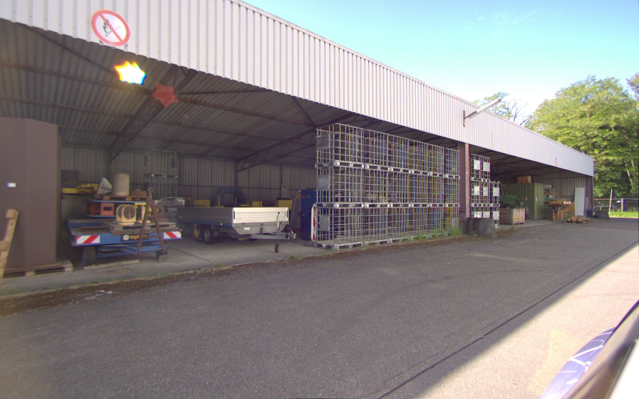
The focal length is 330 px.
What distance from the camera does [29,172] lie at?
18.9 ft

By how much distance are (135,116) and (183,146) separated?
600 centimetres

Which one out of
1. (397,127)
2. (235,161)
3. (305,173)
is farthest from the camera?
(305,173)

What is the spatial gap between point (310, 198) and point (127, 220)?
5.74 metres

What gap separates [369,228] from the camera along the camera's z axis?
9974 millimetres

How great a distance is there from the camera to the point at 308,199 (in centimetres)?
1134

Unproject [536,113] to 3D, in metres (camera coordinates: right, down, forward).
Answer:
(36.54, -13.07, 54.56)

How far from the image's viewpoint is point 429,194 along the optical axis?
45.3 feet

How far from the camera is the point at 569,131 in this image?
42169 millimetres

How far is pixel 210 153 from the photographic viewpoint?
69.8 ft

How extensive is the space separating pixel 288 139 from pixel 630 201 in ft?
146

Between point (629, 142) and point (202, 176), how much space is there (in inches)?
2476

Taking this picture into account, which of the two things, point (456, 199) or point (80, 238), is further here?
point (456, 199)

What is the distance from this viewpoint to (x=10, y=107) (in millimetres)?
12194

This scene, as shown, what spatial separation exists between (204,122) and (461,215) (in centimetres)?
1215

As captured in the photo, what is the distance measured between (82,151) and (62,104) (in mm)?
5899

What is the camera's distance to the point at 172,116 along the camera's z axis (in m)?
14.2

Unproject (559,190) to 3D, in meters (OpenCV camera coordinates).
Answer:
(24.97, -0.57, 33.77)

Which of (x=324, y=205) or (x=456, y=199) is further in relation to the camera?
(x=456, y=199)

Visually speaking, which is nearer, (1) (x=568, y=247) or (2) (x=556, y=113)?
(1) (x=568, y=247)

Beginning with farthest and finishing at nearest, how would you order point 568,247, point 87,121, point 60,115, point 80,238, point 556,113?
point 556,113 → point 87,121 → point 60,115 → point 568,247 → point 80,238

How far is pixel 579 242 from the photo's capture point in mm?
11763

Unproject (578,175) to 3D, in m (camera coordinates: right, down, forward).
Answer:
(26.03, -1.97, 32.60)
